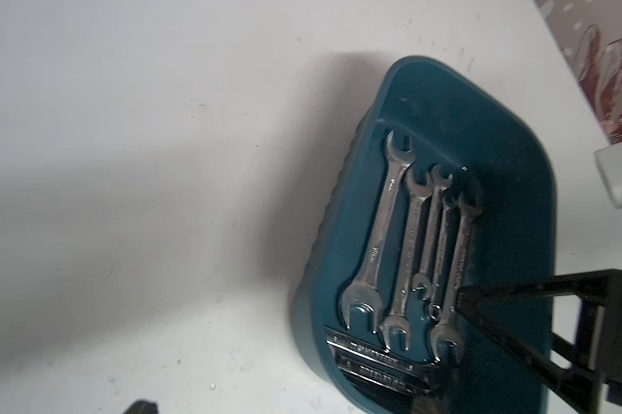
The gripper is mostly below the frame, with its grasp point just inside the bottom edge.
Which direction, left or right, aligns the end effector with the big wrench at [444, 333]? The big wrench at [444, 333]? right.
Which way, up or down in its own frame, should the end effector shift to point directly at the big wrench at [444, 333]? The gripper should go down.
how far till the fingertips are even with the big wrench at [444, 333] About 5.5 in along the axis.
